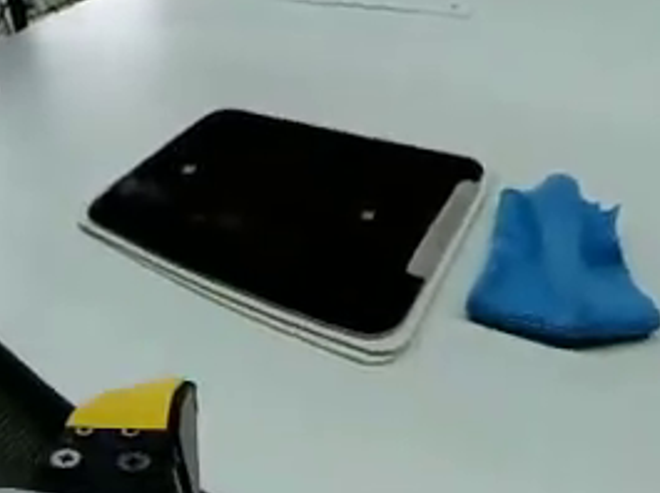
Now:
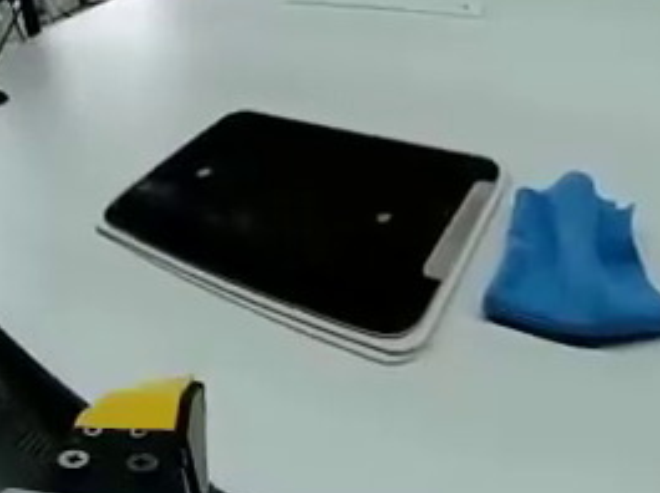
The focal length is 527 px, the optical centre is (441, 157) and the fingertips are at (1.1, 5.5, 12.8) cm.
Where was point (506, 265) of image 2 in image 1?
[491, 265]
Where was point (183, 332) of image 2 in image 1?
[165, 331]
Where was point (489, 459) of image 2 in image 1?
[472, 462]
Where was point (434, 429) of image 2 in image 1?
[417, 431]
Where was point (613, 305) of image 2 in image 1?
[598, 306]
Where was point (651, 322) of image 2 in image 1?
[636, 324]
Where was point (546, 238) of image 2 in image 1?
[530, 239]
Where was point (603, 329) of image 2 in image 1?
[588, 331]
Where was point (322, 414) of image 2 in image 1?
[305, 415]
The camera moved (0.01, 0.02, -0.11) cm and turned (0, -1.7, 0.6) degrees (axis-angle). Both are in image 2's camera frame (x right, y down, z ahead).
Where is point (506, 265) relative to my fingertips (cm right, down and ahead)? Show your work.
Same point in image 1: (491, 265)
Lens distortion: small
With the camera's turn undone = (491, 265) rotated by (0, 1.7, -0.6) degrees = (508, 265)
Parallax in x = 508 - 506 = 2 px, too small to triangulate
Depth by eye ≈ 25.4 cm
Right of the camera = (x - centre x) · depth / focal length = (506 - 441) · 25.4 / 527 = 3.1 cm
Down from the camera = (y - centre y) · depth / focal length = (265 - 157) · 25.4 / 527 = 5.2 cm
Offset = (right, down, depth) - fingertips = (3.1, 5.2, 25.4) - (1.1, 5.5, 12.8) = (2.0, -0.3, 12.6) cm
Would closing now pinch that exact spot? no
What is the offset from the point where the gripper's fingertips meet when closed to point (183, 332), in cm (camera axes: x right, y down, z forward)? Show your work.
Same point in image 1: (165, 331)
Lens distortion: too large to triangulate
Depth by eye ≈ 22.3 cm
Right of the camera ≈ -12.5 cm
Down from the camera ≈ 8.5 cm
Offset = (right, down, depth) - fingertips = (-12.5, 8.5, 22.3) - (1.1, 5.5, 12.8) = (-13.6, 3.0, 9.5) cm
Would closing now pinch that exact spot? no
